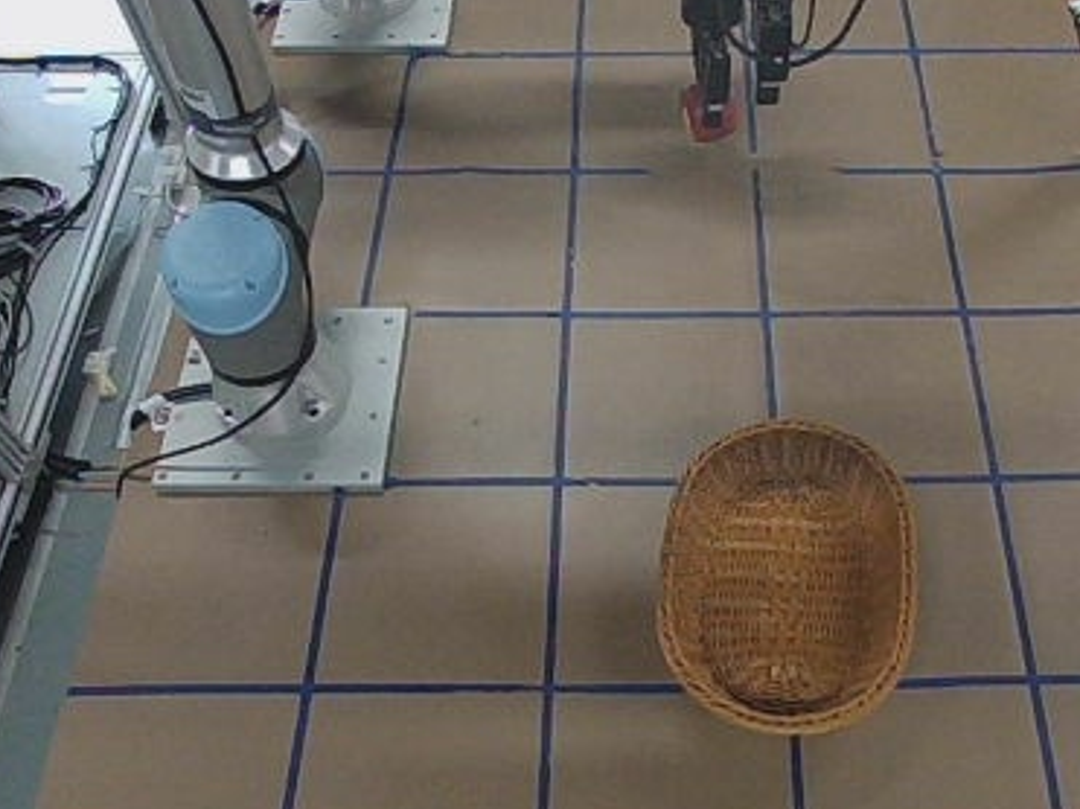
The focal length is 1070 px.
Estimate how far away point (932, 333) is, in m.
1.279
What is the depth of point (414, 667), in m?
1.076
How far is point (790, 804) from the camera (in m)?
1.005
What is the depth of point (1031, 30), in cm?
156.3
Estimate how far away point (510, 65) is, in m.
1.534
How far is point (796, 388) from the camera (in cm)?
124.7
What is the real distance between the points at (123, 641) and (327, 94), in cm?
82.5
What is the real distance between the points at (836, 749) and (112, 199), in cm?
209.5
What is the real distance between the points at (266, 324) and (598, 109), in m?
0.648
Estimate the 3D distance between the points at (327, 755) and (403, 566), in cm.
21.1
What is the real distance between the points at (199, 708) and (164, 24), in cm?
62.6
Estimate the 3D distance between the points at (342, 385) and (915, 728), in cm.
71.7
